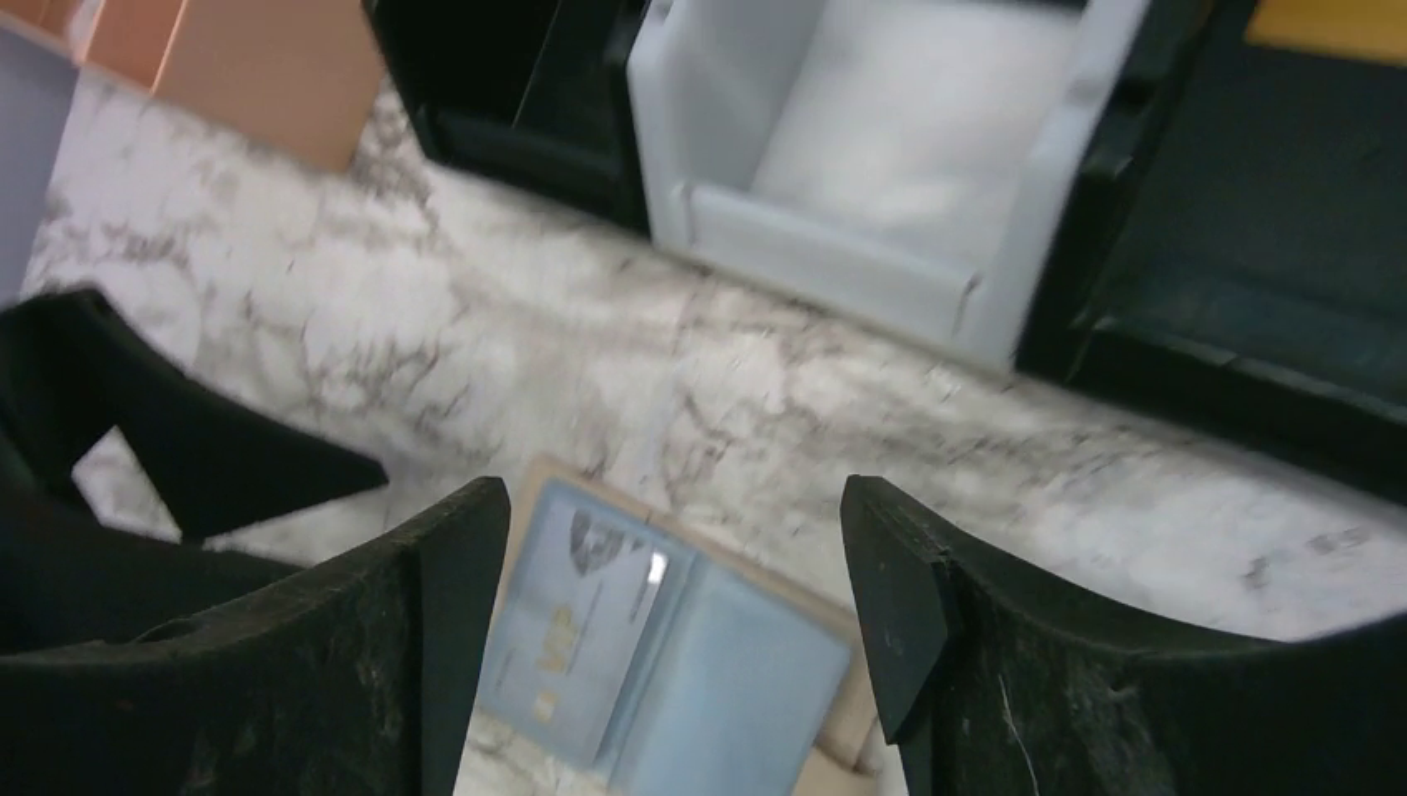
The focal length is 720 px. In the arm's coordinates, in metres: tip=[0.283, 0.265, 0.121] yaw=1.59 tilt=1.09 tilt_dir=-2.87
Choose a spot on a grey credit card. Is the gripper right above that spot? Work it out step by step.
Grey credit card: pixel (588, 576)
Spot straight below the gripper: (821, 499)
Gap right in the picture: about -0.088 m
Gap up in the picture: about -0.026 m
Picture right, in the arm's axes = (cos(yaw), sin(yaw)) = (cos(1.59), sin(1.59)) = (-0.019, 1.000)
Picture up, in the arm's axes = (-sin(yaw), cos(yaw)) = (-1.000, -0.019)
Move = gap right * picture right + gap up * picture up = -0.088 * (-0.019, 1.000) + (-0.026) * (-1.000, -0.019) = (0.028, -0.088) m
New position = tip + move = (0.283, 0.265) + (0.028, -0.088) = (0.311, 0.177) m
Length of the move = sqrt(0.028^2 + (-0.088)^2) = 0.092 m
Lined up (within 0.02 m)? 0.092 >= 0.02, so no
